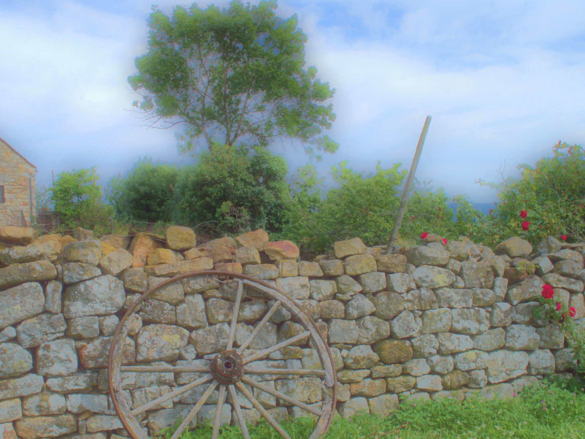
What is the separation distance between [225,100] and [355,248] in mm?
16054

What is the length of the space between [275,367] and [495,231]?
3.56 m

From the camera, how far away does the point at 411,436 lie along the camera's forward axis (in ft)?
12.9

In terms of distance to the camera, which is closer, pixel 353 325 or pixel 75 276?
pixel 75 276

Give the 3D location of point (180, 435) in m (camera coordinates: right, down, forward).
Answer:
(-0.83, 1.58, 3.66)

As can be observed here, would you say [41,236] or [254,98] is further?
[254,98]

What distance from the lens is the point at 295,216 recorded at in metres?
6.79

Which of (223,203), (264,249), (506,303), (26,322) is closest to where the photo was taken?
(26,322)

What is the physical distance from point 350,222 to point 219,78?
1510cm

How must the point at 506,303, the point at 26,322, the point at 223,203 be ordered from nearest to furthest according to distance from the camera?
the point at 26,322, the point at 506,303, the point at 223,203

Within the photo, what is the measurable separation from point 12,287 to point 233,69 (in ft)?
56.6

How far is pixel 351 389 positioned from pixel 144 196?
13652 mm

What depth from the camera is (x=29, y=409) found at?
3469mm

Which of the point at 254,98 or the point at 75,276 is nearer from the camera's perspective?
the point at 75,276

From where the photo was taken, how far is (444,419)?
14.0ft

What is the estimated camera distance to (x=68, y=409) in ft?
11.7

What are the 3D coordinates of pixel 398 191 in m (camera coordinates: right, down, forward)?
(1.31, -0.35, 6.33)

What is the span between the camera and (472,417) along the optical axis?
4308 mm

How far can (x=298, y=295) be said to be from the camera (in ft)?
13.9

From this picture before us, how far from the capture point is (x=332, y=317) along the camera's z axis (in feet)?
14.3

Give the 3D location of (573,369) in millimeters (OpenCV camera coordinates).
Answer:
(2848, 1521, 5317)

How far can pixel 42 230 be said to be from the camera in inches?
380

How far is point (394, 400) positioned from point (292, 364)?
1.05 meters
